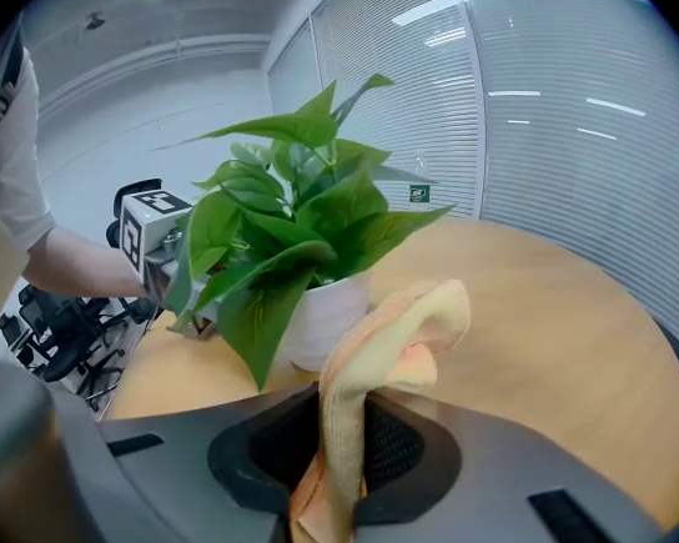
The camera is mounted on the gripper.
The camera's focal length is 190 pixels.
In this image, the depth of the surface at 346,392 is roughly 8.0 centimetres.
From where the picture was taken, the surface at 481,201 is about 66.8 centimetres away.
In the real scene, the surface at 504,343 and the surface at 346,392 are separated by 18.8 centimetres, point to point.
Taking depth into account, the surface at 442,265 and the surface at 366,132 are 110.3 centimetres apart.
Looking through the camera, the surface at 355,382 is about 8.1 centimetres away.
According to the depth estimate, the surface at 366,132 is 103.0 centimetres from the camera.
